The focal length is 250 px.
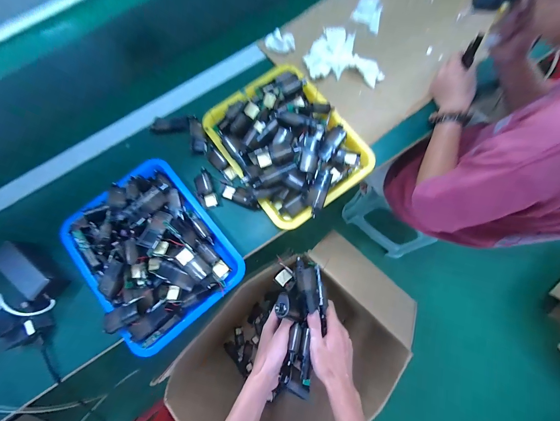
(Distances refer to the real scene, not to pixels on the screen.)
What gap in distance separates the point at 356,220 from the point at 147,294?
0.990 m

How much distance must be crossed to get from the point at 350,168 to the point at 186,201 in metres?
0.371

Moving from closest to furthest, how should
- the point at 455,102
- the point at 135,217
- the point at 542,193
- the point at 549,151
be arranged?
the point at 549,151 < the point at 542,193 < the point at 135,217 < the point at 455,102

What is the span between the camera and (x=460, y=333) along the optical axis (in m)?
1.273

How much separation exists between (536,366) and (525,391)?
12.4 centimetres

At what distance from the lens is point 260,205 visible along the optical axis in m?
0.527

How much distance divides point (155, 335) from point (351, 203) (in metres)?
1.002

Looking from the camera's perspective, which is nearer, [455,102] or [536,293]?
[455,102]

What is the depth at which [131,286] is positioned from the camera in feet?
1.561

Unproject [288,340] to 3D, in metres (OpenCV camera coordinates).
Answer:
(0.014, 0.218, 0.417)

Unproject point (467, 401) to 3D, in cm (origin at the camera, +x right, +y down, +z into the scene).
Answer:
(90.0, 91.5, 119.1)

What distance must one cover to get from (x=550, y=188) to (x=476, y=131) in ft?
0.980

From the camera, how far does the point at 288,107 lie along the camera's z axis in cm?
54.2

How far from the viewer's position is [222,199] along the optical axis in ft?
1.832

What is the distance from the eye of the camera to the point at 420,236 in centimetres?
96.1

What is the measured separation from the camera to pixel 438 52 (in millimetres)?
635

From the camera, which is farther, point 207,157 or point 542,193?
point 207,157

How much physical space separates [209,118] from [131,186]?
0.223 metres

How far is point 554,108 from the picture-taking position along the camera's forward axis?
0.341m

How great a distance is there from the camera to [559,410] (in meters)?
1.043

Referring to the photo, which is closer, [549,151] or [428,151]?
[549,151]

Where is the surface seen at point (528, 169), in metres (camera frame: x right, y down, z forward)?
(0.345, -0.057, 0.345)

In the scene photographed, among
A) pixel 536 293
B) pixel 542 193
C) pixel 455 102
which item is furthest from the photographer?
pixel 536 293
